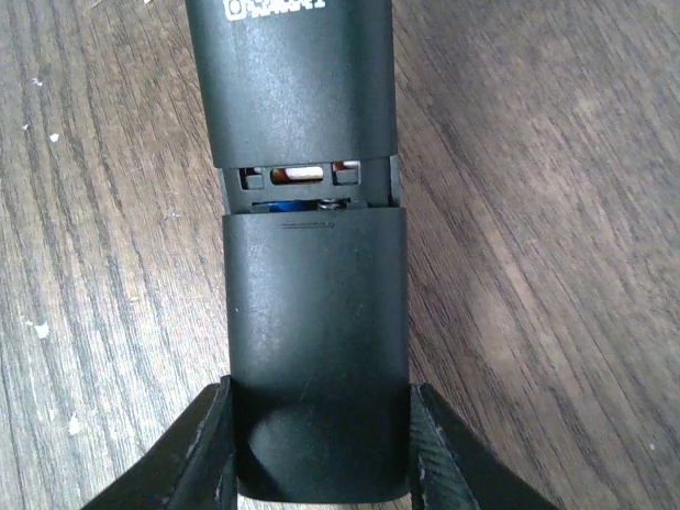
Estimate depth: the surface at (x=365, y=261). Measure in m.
About 0.085 m
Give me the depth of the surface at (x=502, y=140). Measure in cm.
About 12.3 cm
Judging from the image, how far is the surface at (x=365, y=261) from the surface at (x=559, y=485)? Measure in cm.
About 7.5 cm
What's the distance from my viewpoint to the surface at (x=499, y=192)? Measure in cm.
About 12.0 cm
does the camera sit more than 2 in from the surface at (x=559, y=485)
Yes
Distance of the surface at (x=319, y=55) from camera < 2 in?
No
